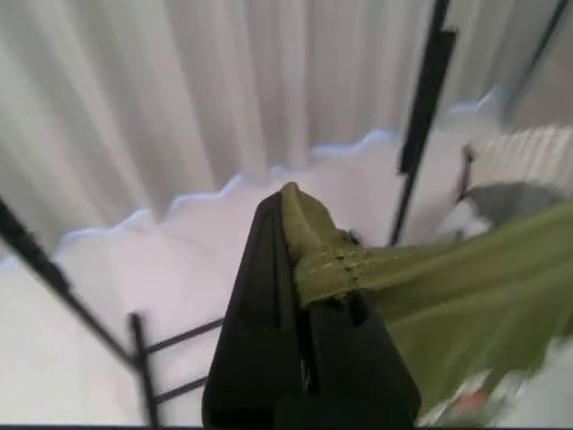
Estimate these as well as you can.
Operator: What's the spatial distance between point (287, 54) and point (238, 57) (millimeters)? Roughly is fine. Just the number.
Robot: 158
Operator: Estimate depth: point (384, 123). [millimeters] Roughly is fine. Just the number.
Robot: 1602
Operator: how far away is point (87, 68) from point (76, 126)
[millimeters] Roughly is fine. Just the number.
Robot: 196
